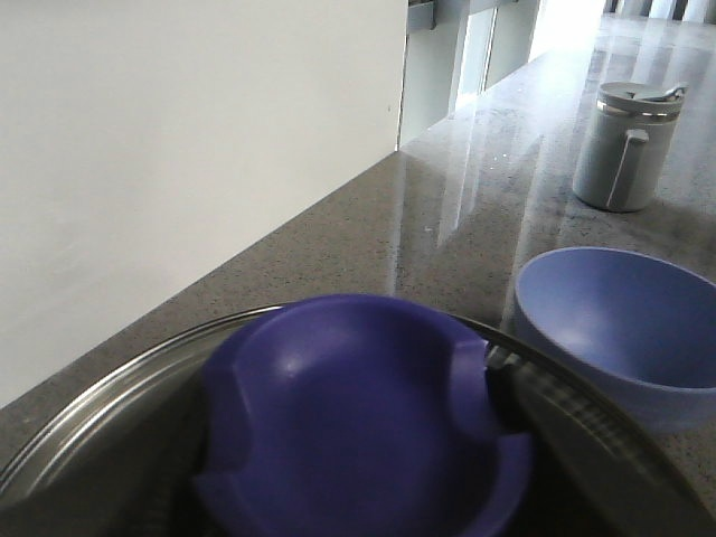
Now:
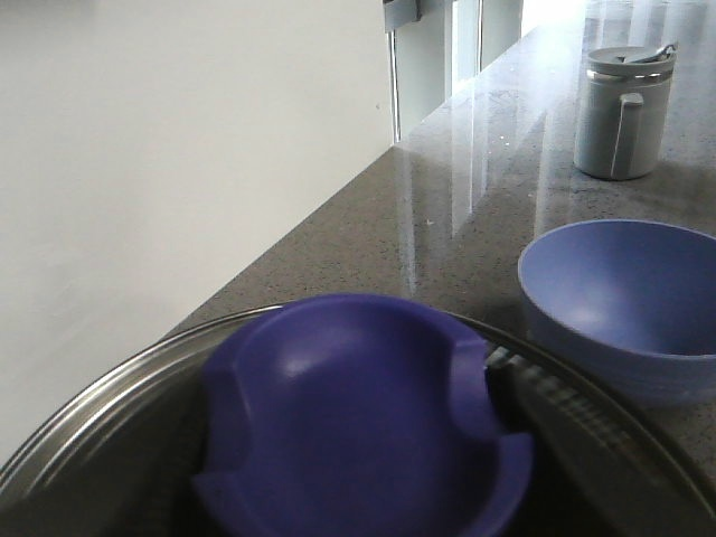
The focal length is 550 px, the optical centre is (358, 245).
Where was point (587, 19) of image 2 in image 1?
[596, 51]
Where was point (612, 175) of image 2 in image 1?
[608, 205]
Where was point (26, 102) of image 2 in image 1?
[56, 57]
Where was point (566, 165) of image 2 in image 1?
[565, 190]
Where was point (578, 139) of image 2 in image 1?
[580, 166]
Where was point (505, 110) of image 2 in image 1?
[509, 128]
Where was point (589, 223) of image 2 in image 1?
[586, 249]
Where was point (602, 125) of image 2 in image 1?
[605, 156]
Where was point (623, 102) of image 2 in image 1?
[629, 137]
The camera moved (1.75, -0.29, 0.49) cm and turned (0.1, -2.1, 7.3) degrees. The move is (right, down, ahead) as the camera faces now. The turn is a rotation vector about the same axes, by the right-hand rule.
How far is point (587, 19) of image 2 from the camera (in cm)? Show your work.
In image 1: (596, 51)
Lens distortion: small
Without the rotation = (596, 51) rotated by (-0.1, 2.1, -7.3) degrees = (593, 19)
Shift in x = 593 - 587 = 6 px, too small to triangulate
Depth ~ 136.4 cm
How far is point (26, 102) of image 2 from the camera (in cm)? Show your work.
In image 1: (56, 57)
Lens distortion: small
Without the rotation = (56, 57) rotated by (-0.1, 2.1, -7.3) degrees = (61, 100)
Shift in x = 61 - 26 = 35 px
Pixels from centre = 61 - 358 = -297 px
Depth = (focal length * move right - pixels from centre * move ahead) / shift = (550 * 1.75 - (-297) * 0.49) / 35 = (962.5 - (-145.53)) / 35 = 1108.03 / 35 = 31.7 cm
